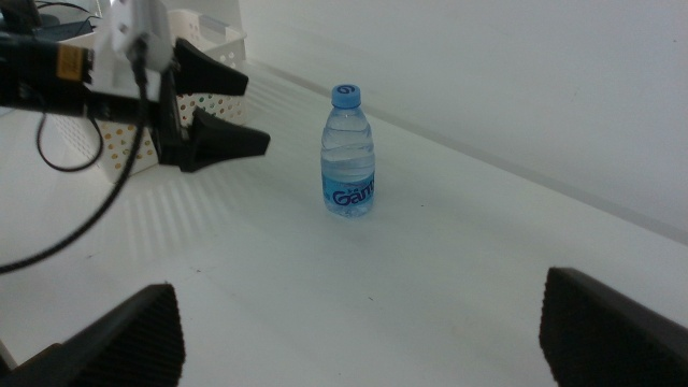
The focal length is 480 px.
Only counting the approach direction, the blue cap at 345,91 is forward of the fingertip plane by 433 mm.
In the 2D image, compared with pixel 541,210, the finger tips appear lower.
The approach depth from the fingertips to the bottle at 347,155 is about 437 mm.
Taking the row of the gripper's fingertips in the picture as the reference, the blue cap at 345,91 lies above it.
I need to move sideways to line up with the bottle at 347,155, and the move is 2 mm to the left.
